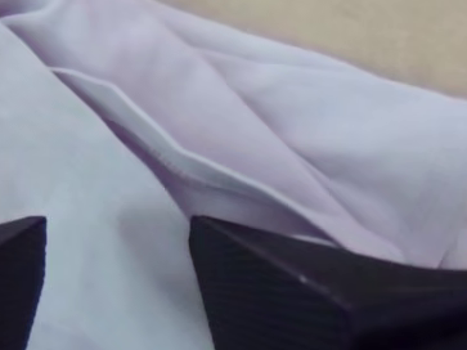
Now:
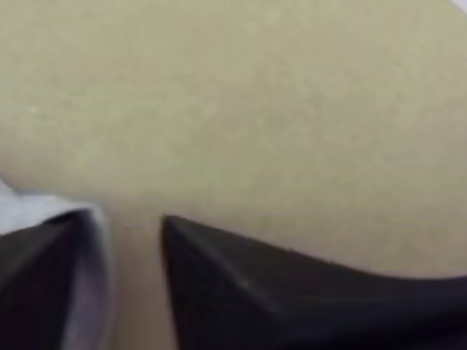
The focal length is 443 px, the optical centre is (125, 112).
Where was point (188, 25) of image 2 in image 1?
out of view
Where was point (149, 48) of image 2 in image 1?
out of view
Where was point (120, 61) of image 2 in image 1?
out of view
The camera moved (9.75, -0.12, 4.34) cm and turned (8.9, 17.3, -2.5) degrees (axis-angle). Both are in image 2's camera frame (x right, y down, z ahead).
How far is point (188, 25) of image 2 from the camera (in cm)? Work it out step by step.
In image 1: out of view, so can't triangulate
Estimated depth ≈ 15.6 cm
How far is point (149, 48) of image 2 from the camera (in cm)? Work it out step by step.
In image 1: out of view, so can't triangulate
Estimated depth ≈ 15.4 cm
